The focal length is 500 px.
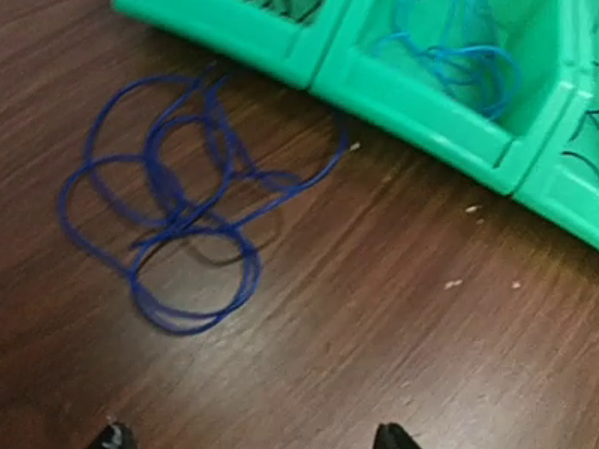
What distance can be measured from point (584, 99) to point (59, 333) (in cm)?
27.5

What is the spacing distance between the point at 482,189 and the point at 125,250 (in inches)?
7.89

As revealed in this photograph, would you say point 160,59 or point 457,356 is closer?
point 457,356

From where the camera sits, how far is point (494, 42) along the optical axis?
0.336m

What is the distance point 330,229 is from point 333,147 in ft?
0.159

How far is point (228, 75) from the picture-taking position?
27.5cm

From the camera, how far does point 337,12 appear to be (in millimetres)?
229

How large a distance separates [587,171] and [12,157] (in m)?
0.356

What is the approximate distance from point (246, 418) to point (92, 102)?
179mm

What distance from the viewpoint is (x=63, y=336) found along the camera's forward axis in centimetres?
20.3

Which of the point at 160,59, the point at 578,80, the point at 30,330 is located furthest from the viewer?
the point at 160,59

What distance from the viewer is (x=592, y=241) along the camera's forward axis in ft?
0.837

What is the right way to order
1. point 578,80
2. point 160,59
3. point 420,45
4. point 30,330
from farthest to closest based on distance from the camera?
point 420,45 → point 160,59 → point 578,80 → point 30,330

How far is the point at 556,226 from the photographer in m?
0.286

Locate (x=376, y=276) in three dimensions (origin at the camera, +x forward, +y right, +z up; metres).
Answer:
(0.248, 0.038, -0.026)

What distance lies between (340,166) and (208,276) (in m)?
0.092

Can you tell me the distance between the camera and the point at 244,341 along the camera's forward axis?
0.726ft

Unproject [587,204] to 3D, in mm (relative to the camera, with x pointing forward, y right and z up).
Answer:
(245, 157, 8)

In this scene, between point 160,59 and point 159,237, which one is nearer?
point 159,237

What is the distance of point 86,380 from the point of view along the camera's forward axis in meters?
0.198

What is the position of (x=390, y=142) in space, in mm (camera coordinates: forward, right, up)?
(281, 52, 46)

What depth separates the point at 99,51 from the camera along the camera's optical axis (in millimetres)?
263

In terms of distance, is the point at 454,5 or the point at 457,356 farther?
the point at 454,5
